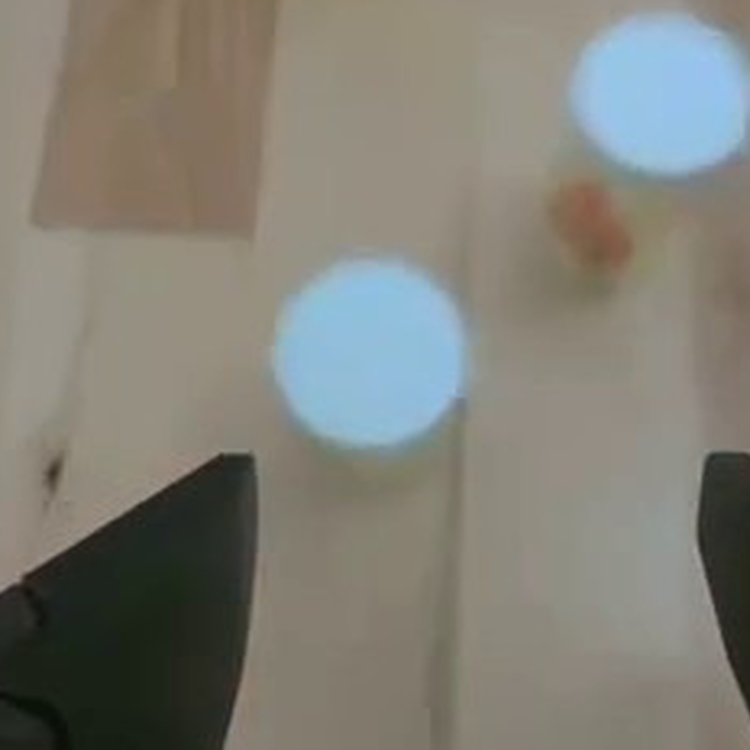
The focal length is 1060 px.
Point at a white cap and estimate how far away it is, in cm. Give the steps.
Pixel: (366, 353)
Opposite edges: (273, 355), (467, 355)
Span in the image = 467 - 273 = 194 px
Real span ≈ 2.6 cm
Depth = focal length · real span / span in the image = 1060 · 2.6 / 194 = 14.2 cm
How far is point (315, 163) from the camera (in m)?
0.221
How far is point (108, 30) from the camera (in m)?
0.232
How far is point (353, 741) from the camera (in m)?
0.187
